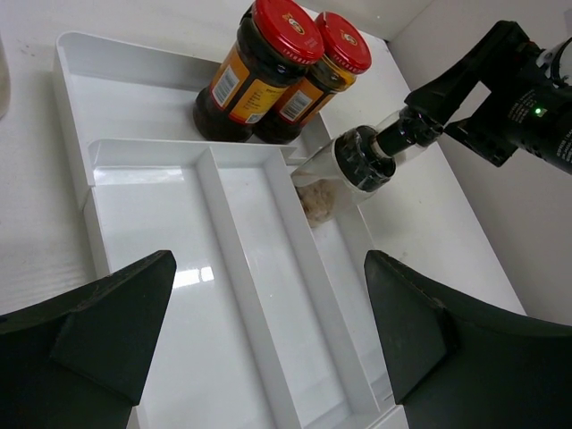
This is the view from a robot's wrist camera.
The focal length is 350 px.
the white divided tray at x=269, y=343 depth from viewpoint: 10.6 inches
TCP to the wider jar at x=274, y=49 along tool axis: 7.1 inches
